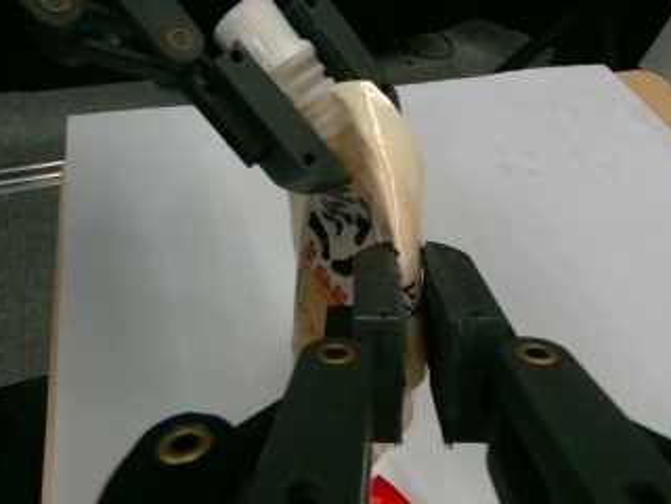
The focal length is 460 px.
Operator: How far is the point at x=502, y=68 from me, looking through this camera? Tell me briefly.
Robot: Close to 135.7 cm.
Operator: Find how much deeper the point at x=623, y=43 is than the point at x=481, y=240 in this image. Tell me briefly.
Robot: The point at x=623, y=43 is 89.3 cm farther back.
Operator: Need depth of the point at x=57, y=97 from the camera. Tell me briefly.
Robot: That's 143.1 cm.
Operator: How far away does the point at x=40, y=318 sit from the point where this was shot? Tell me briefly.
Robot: I'd estimate 99.2 cm.
